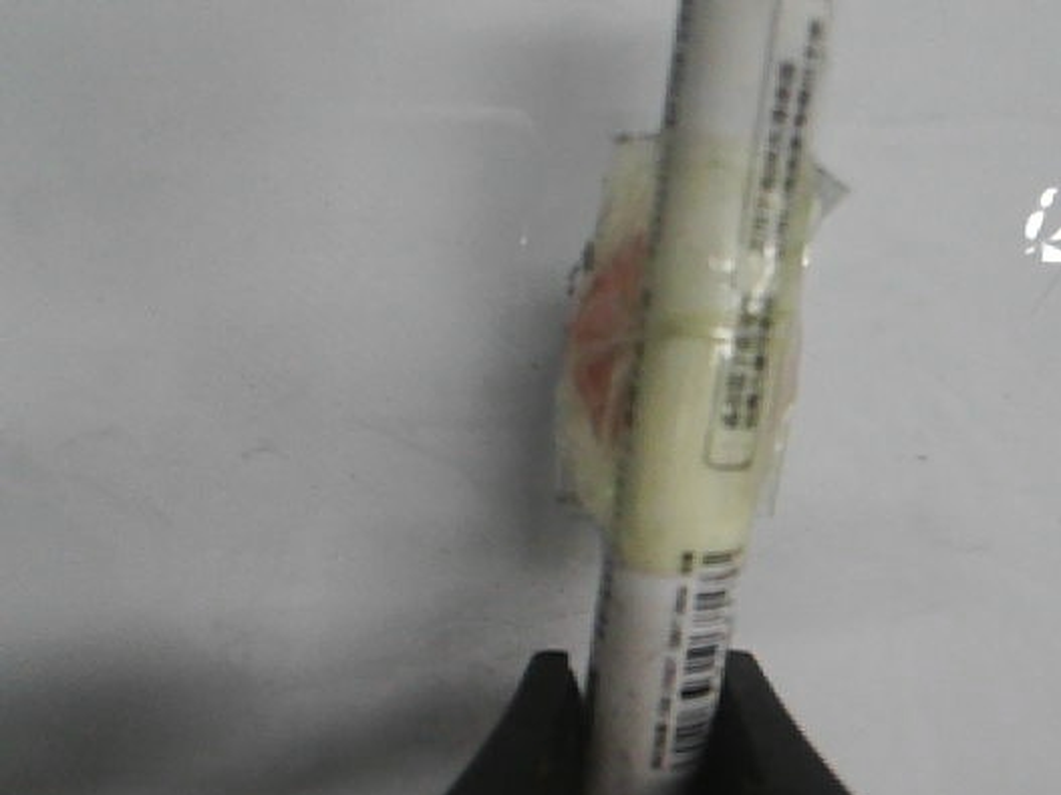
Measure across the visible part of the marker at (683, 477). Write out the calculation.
Physical size ≈ 1.5 cm
Edge pixels: (619, 469), (760, 488)
Apparent size = sqrt((760 - 619)^2 + (488 - 469)^2) = 142 px
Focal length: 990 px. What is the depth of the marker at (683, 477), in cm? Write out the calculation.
Distance = focal length * physical size / apparent size = 990 * 1.5 / 142 = 10.5 cm
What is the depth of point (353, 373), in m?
0.142
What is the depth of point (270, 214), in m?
0.134
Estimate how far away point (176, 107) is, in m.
0.129
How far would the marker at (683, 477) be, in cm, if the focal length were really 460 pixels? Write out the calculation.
Distance = focal length * physical size / apparent size = 460 * 1.5 / 142 = 4.9 cm
